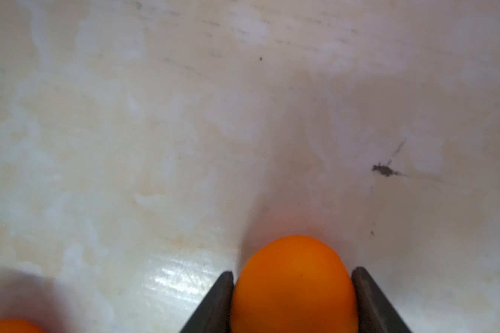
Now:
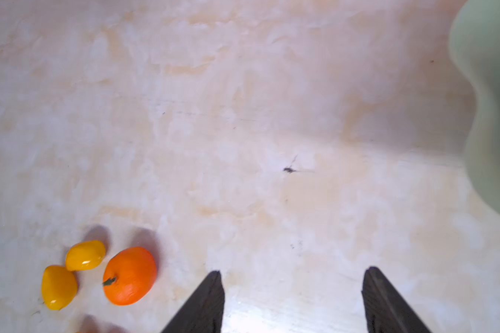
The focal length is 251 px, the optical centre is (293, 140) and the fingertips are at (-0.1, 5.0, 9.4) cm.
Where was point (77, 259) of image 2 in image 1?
out of view
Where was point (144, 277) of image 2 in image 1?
out of view
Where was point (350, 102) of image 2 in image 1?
out of view
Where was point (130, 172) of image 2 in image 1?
out of view
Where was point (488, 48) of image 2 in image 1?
out of view
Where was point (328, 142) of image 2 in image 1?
[477, 120]
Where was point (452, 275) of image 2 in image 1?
out of view
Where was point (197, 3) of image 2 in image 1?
out of view
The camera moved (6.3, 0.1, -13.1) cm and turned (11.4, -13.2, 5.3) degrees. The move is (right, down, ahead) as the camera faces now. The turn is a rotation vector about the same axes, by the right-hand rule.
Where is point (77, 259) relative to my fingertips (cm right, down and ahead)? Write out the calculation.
Same point in image 1: out of view, so can't triangulate
Depth by eye ≈ 23.4 cm
Right of the camera ≈ -20.1 cm
Down from the camera ≈ 10.5 cm
Offset = (right, down, depth) − fingertips = (-20.1, 10.5, 23.4) − (-0.1, 5.0, 9.4) = (-20.0, 5.5, 14.0) cm
Between the fingers? no
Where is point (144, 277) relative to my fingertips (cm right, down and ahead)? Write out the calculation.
Same point in image 1: out of view, so can't triangulate
Depth by eye ≈ 21.8 cm
Right of the camera ≈ -12.9 cm
Down from the camera ≈ 11.2 cm
Offset = (right, down, depth) − fingertips = (-12.9, 11.2, 21.8) − (-0.1, 5.0, 9.4) = (-12.8, 6.2, 12.4) cm
Between the fingers? no
